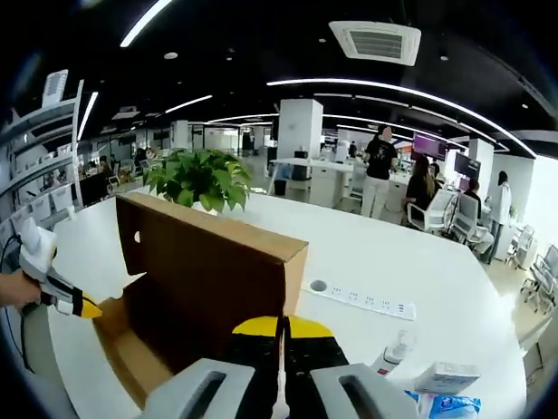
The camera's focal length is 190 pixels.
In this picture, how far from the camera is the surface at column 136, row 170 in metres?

Around 4.27 m.

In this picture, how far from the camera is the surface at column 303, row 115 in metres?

Around 4.99 m.

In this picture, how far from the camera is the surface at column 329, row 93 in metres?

Around 4.41 m.

